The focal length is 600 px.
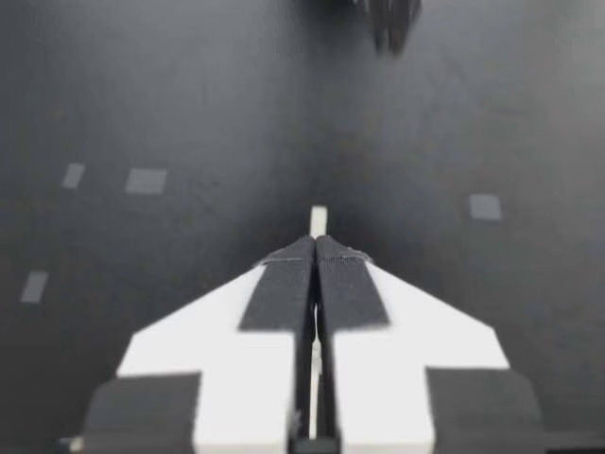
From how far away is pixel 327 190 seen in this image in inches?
15.12

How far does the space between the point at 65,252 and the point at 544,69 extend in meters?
0.361

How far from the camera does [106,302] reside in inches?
13.15

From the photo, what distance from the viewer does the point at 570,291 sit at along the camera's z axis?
1.160 ft

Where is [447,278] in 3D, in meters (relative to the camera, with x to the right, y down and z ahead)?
(0.074, 0.032, 0.354)

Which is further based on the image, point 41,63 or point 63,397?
point 41,63

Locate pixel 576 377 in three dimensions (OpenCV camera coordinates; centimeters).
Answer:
(13.7, 8.3, 32.5)

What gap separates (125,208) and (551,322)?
261mm

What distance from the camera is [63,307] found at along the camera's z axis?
0.331 meters

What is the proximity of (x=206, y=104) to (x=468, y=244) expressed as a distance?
0.666 feet

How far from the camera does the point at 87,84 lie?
1.406ft

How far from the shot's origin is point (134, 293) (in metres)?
0.338

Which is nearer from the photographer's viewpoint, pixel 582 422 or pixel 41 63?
pixel 582 422

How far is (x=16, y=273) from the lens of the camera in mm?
342

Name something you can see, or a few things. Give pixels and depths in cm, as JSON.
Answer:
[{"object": "white strip", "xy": [319, 220], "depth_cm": 37.1}]

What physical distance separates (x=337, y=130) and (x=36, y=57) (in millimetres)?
228

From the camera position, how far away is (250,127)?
41.2cm
